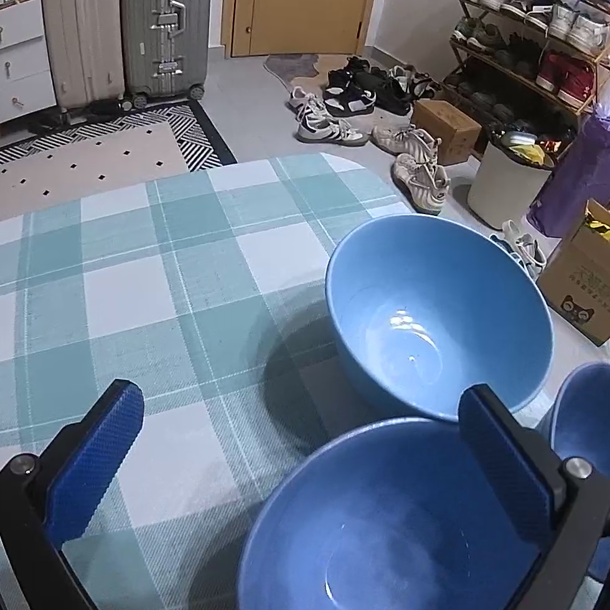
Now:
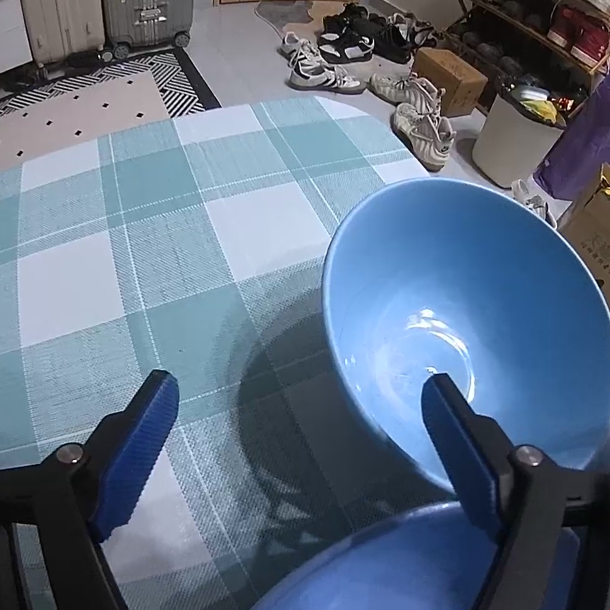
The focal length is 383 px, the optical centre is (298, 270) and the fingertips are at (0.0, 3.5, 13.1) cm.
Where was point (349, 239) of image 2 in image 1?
[344, 258]
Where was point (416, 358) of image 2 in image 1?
[399, 349]
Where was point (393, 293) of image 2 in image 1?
[381, 301]
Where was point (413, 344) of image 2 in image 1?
[397, 339]
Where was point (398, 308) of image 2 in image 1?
[384, 312]
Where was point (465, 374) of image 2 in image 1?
[433, 358]
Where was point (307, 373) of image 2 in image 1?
[317, 358]
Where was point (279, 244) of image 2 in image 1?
[294, 268]
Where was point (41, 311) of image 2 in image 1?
[107, 312]
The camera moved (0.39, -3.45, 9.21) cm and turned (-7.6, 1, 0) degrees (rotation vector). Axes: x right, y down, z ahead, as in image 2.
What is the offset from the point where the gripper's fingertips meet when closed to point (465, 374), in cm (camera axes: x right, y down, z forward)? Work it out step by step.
Same point in image 1: (433, 358)
Lens distortion: large, but it mostly cancels out here
Corrected for the turn = (433, 358) rotated by (7.6, -1, 0) degrees = (423, 305)
Shift in y = 305 - 374 = -69 px
Pixels from centre = 305 - 270 = 35 px
Depth = (focal length * move down - pixels from centre * move ahead) / shift = (383 * (-3.45) - 35 * 9.21) / (-69) = (-1321.35 - 322.35) / (-69) = -1643.7 / (-69) = 23.8 cm
Right of the camera ~ 11.5 cm
Down from the camera ~ 7.1 cm
Offset = (right, down, depth) - fingertips = (11.5, 7.1, 23.8) - (0.0, 3.5, 13.1) = (11.5, 3.6, 10.7) cm
Is that point where the fingertips would close? no
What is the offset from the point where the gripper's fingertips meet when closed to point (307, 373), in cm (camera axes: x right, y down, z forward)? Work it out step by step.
Same point in image 1: (317, 358)
Lens distortion: small
Corrected for the turn = (317, 358) rotated by (7.6, -1, 0) degrees = (310, 306)
Shift in y = 306 - 373 = -67 px
Pixels from centre = 306 - 270 = 36 px
Depth = (focal length * move down - pixels from centre * move ahead) / shift = (383 * (-3.45) - 36 * 9.21) / (-67) = (-1321.35 - 331.56) / (-67) = -1652.91 / (-67) = 24.7 cm
Right of the camera ~ 0.6 cm
Down from the camera ~ 6.8 cm
Offset = (right, down, depth) - fingertips = (0.6, 6.8, 24.7) - (0.0, 3.5, 13.1) = (0.6, 3.3, 11.6) cm
Is that point where the fingertips would close? no
